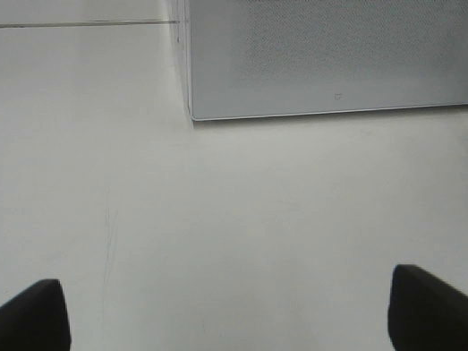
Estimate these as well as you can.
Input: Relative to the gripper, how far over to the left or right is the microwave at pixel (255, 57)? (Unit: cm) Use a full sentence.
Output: The sideways correction needed to align the end effector with the microwave is 3.1 centimetres right.
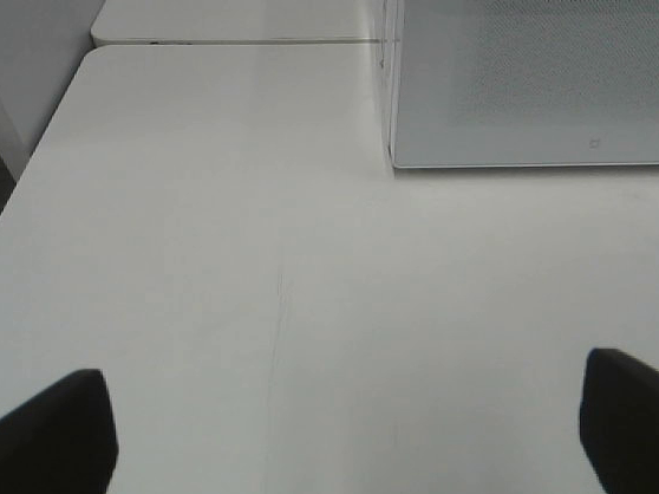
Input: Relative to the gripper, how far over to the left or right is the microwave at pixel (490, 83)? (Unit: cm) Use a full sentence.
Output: The sideways correction needed to align the end effector with the microwave is 11.8 centimetres right.
